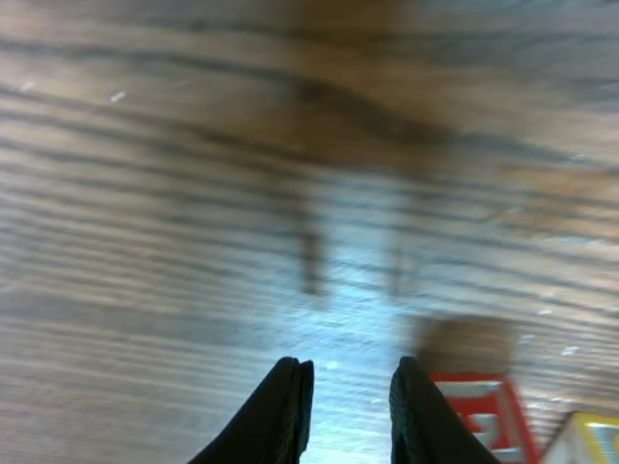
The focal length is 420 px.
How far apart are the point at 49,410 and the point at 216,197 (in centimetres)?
10.7

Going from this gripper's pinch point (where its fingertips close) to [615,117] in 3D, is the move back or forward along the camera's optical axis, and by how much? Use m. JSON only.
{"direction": "back", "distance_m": 0.017}

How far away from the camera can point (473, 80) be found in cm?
7.8

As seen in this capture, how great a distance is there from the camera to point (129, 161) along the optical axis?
0.314ft

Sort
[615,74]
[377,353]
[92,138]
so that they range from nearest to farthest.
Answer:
[615,74] → [92,138] → [377,353]

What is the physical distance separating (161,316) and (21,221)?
0.041 metres

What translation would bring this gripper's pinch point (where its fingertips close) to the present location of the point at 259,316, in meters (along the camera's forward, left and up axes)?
(0.019, 0.019, 0.011)

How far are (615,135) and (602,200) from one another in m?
0.014

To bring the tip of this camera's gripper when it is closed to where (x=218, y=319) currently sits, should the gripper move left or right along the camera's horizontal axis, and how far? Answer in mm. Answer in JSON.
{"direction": "left", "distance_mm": 30}

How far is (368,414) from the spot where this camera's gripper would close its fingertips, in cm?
4.4

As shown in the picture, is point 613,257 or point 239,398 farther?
point 239,398

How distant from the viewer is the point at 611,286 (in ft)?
0.316

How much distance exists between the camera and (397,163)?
0.088m

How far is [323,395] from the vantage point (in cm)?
12.8

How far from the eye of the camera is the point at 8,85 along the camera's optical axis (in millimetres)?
91

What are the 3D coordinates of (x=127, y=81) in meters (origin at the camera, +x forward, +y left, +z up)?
(0.087, 0.037, 0.030)

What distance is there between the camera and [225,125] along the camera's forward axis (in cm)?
8.9

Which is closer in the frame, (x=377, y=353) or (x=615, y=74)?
(x=615, y=74)

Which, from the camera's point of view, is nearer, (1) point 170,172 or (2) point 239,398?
(1) point 170,172

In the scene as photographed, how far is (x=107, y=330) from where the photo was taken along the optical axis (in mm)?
124

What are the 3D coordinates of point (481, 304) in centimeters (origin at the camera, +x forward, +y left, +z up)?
(10.4, -4.4, -1.9)

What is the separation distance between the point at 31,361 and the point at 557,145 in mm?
157

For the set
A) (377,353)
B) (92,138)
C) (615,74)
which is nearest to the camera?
(615,74)

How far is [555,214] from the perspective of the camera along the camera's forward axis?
0.089 metres

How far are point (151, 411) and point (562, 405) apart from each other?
0.130m

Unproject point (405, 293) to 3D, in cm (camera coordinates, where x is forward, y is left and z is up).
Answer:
(10.5, -2.4, -1.6)

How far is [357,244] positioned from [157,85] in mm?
55
